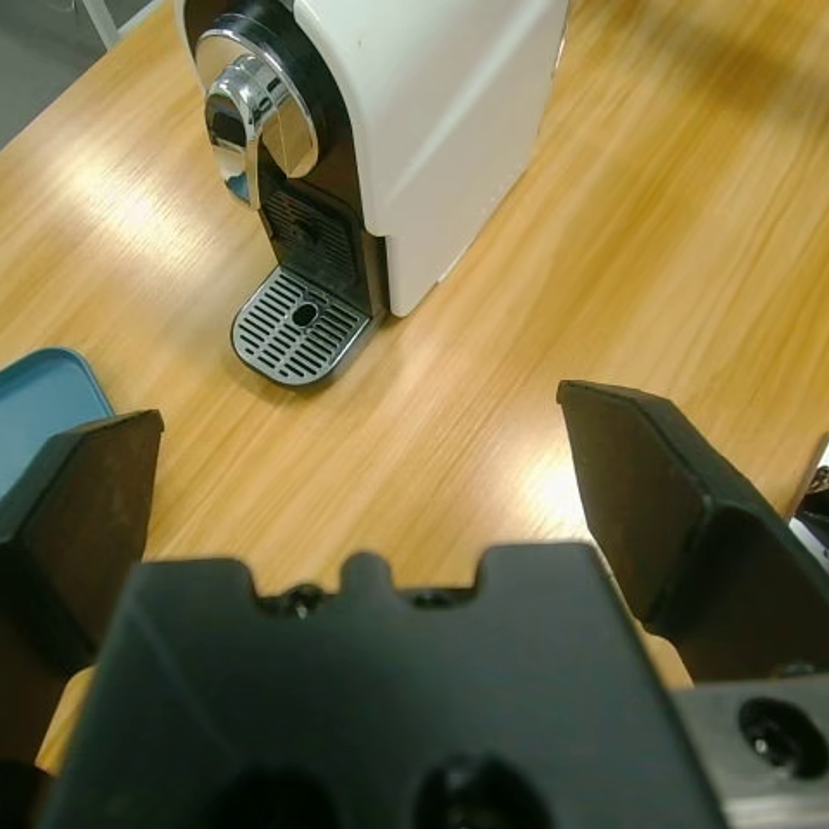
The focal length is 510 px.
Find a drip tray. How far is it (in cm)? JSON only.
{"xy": [294, 332], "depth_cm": 35.4}
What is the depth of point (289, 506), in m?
0.342
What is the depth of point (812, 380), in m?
0.335
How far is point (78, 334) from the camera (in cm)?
40.1
